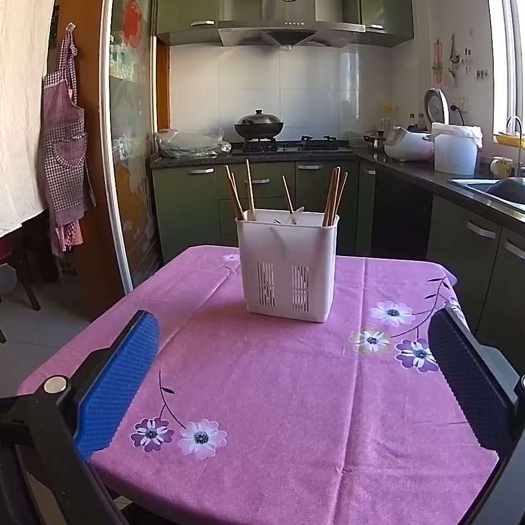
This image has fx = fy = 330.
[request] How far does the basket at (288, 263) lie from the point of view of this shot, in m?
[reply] Around 0.477 m.
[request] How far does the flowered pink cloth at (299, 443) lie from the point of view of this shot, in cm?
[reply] Maybe 28.7 cm.
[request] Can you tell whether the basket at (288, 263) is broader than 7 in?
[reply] no
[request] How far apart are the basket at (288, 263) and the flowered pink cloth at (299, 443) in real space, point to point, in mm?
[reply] It comes to 254 mm.
